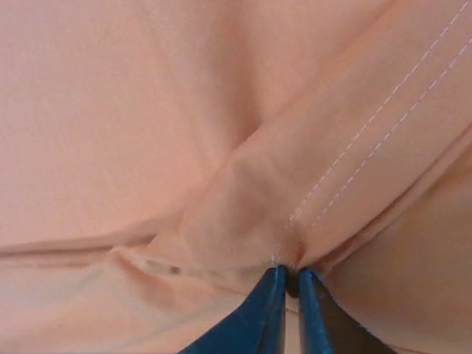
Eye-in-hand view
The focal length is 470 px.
How far is it, along the gripper's heading, from the fingertips to the orange cloth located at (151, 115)? I need it in metres. Number only.
Answer: 0.048
does the tool need to go right to center on the orange cloth
Return a boolean.
Answer: false
